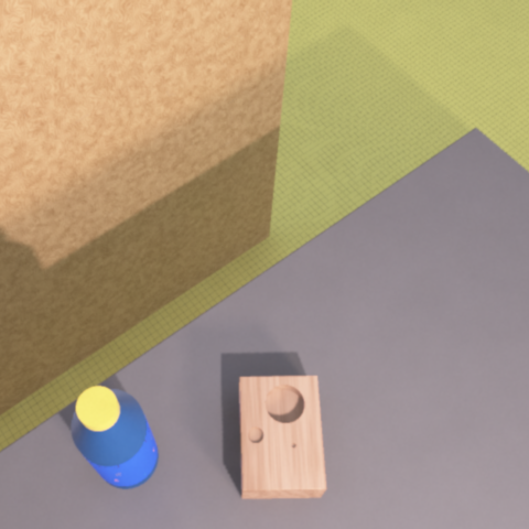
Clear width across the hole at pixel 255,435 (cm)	1.4
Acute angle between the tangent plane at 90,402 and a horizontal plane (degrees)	0
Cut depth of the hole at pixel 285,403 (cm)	1.4
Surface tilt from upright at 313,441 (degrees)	90
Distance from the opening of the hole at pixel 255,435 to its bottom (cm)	0.4
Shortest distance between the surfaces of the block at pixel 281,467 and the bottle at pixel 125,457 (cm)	7.8
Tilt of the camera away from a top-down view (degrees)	28
